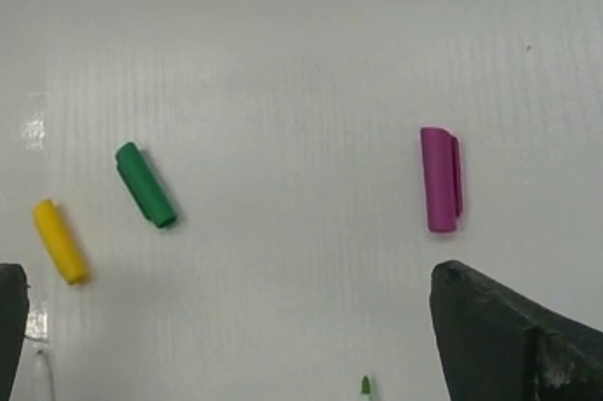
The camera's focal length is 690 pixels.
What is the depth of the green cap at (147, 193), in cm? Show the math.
Physical size ~ 4.4 cm
Endpoints: (121, 146), (166, 226)
Size in pixels = sqrt((166 - 121)**2 + (226 - 146)**2) = 92 px
Depth = focal length * physical size / size in pixels = 690 * 4.4 / 92 = 33.0 cm
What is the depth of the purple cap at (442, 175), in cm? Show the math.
Physical size ~ 4.1 cm
Endpoints: (438, 129), (447, 231)
Size in pixels = sqrt((447 - 438)**2 + (231 - 129)**2) = 102 px
Depth = focal length * physical size / size in pixels = 690 * 4.1 / 102 = 27.7 cm
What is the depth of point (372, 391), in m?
0.273
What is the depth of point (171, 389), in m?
0.300
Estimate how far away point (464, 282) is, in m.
0.129
